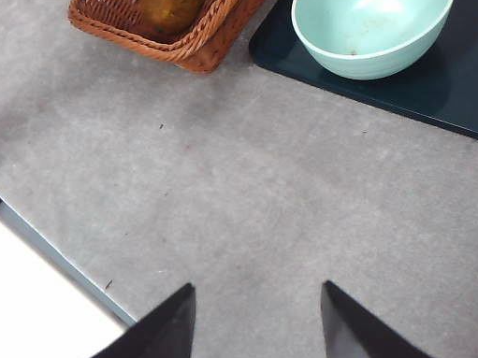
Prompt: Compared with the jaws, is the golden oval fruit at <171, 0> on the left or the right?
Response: left

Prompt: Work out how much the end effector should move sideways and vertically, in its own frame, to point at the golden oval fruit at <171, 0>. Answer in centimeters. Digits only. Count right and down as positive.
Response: (-8.3, -10.0)

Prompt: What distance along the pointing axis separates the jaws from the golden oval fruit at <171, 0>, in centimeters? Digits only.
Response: 35.4

